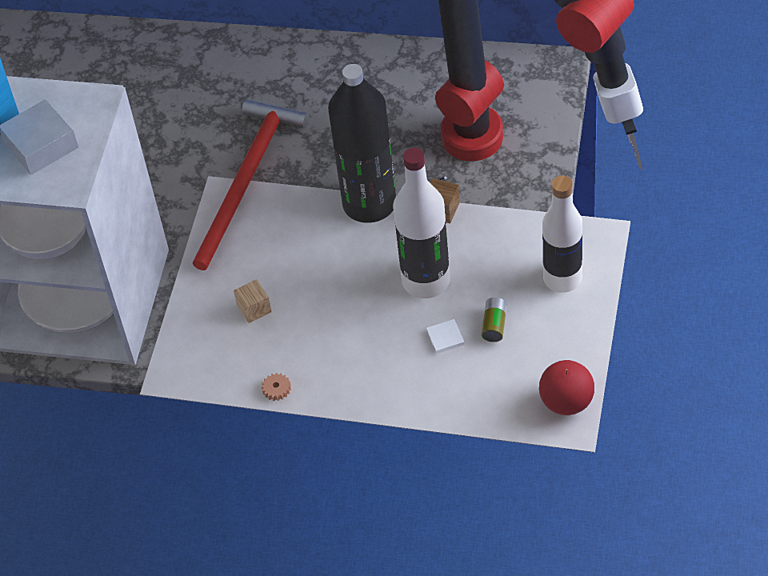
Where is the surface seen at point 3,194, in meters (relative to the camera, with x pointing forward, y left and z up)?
(2.742, 0.529, 0.130)

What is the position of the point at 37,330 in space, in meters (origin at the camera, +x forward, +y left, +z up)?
(3.073, 0.540, -0.065)

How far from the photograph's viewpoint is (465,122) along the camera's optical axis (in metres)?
3.14

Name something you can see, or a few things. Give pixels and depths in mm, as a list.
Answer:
- bottle (562,239): 2939 mm
- battery (494,319): 2988 mm

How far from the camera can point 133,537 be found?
385.1 centimetres

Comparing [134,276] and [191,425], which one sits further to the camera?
[191,425]

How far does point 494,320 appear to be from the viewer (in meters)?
2.99

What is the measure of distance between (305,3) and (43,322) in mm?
738

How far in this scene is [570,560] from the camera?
3750 mm

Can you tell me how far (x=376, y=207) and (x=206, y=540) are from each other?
99.6 centimetres

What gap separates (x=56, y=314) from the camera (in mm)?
3082

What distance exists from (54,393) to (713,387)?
134.4 centimetres

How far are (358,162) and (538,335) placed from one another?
38.4cm

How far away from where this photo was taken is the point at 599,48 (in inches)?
109.35

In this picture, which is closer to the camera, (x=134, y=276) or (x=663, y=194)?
(x=134, y=276)

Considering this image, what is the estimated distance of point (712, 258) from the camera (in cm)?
414.1

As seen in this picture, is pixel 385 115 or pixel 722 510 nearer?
pixel 385 115

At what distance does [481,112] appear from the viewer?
10.275ft
